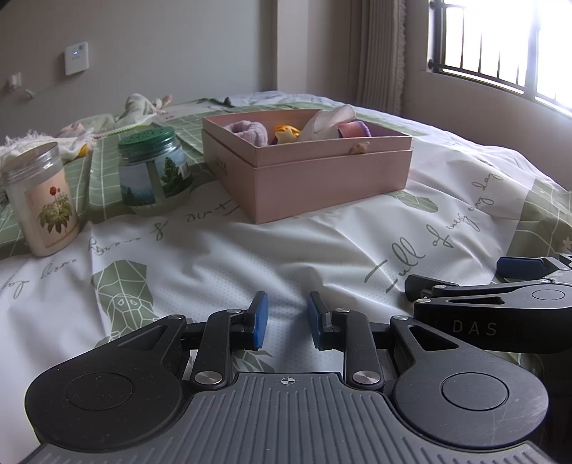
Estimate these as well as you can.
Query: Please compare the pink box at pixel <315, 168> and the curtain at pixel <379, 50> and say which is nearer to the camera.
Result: pink box
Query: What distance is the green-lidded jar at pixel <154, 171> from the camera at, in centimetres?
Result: 22.9
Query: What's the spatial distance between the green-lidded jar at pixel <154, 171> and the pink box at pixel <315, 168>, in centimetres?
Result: 15.1
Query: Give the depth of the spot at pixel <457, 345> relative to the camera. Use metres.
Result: 0.067
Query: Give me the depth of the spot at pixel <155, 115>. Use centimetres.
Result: 76.4
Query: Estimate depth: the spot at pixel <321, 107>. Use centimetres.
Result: 79.1
